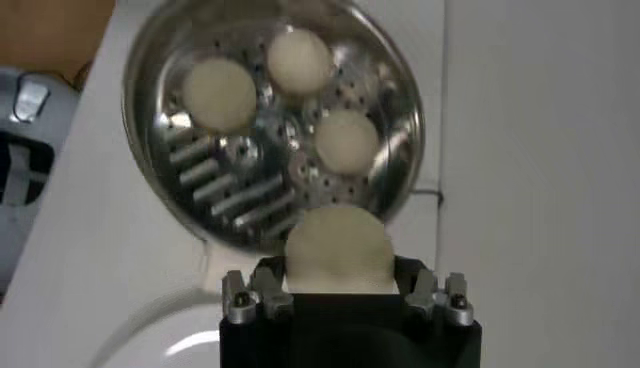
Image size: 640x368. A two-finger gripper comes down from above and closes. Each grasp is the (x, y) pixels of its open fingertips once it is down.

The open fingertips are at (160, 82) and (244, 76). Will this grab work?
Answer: No

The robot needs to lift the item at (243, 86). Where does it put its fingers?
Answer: [[174, 96], [260, 104]]

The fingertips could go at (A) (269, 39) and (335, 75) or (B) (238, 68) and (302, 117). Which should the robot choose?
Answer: A

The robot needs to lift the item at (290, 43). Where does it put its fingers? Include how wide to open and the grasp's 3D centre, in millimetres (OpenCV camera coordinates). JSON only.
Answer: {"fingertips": [[263, 48], [332, 83]], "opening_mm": 90, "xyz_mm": [-30, -142, 389]}

